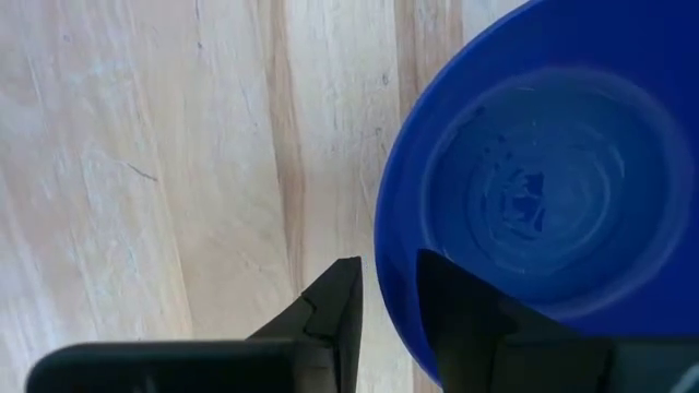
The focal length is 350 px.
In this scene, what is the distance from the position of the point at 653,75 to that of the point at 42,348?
29.0 cm

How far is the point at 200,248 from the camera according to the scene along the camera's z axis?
15.7cm

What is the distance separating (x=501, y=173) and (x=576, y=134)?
30 mm

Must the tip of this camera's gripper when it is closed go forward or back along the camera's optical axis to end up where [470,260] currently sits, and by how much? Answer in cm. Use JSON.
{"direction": "forward", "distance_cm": 3.6}

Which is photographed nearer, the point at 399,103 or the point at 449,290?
the point at 449,290

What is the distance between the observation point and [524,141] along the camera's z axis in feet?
0.440

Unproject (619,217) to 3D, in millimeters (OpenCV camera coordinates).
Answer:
(107, 7, 140)

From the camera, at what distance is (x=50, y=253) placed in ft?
0.519

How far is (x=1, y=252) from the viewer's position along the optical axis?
160 mm

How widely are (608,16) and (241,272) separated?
0.541 feet

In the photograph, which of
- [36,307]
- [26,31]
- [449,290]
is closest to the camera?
[449,290]

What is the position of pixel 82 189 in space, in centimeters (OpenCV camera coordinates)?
(-11.4, -0.5, 14.8)

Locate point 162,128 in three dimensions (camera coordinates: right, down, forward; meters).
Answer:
(-0.076, -0.029, 0.140)

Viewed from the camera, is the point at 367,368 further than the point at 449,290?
Yes

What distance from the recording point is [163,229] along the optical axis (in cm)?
15.4

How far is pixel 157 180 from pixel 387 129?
0.319 ft

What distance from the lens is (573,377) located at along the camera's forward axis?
0.131 feet

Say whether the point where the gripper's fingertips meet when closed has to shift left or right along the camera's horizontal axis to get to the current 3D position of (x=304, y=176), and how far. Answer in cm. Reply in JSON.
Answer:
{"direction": "left", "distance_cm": 3.0}

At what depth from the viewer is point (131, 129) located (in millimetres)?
140

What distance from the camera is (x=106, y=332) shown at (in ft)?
0.561

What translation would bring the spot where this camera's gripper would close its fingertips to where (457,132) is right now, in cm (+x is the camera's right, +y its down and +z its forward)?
(2.8, -4.4, 1.8)

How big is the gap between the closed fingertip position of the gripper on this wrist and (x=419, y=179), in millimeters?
35

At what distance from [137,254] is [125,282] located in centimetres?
1.6

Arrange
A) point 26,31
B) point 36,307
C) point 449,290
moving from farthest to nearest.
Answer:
point 36,307 > point 26,31 > point 449,290

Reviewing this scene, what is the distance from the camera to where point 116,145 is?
142mm

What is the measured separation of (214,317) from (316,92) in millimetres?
115

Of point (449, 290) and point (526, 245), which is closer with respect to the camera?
point (449, 290)
